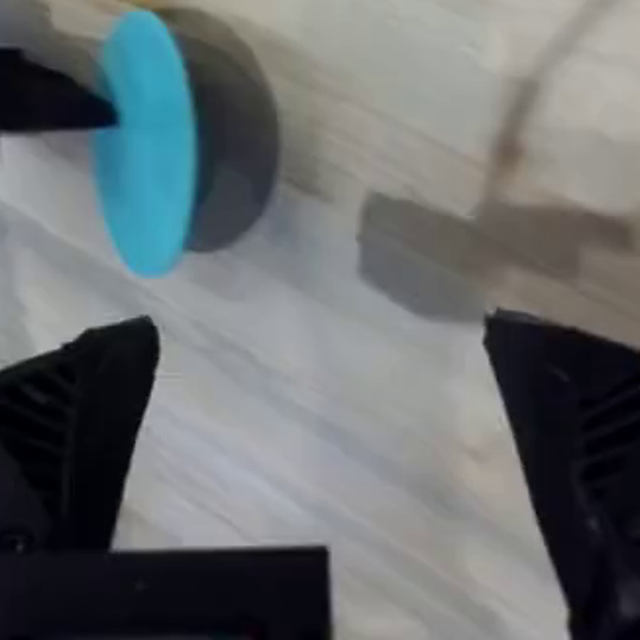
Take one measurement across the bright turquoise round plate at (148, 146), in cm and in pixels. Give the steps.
Physical size ~ 11.5 cm
Edges: (145, 12), (145, 275)
Apparent size = 275 - 12 = 263 px
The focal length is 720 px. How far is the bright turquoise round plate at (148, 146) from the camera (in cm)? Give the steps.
Distance from the camera = focal length * physical size / apparent size = 720 * 11.5 / 263 = 31.5 cm
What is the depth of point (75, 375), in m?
0.161
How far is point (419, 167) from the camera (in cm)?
28.6
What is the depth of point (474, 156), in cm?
27.4
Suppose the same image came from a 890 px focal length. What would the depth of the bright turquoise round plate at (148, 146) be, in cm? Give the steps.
Distance from the camera = focal length * physical size / apparent size = 890 * 11.5 / 263 = 38.9 cm
